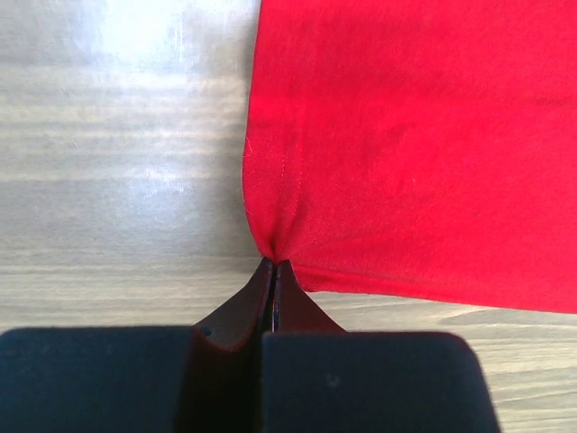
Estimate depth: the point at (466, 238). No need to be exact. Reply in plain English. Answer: The point at (466, 238) is at a depth of 16 centimetres.
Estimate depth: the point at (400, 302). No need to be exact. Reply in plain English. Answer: The point at (400, 302) is at a depth of 18 centimetres.
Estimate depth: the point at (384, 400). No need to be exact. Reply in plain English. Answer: The point at (384, 400) is at a depth of 3 centimetres.
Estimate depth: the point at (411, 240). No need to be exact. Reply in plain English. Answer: The point at (411, 240) is at a depth of 16 centimetres.
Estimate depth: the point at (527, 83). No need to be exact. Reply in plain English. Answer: The point at (527, 83) is at a depth of 14 centimetres.
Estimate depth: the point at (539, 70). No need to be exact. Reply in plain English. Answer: The point at (539, 70) is at a depth of 14 centimetres.
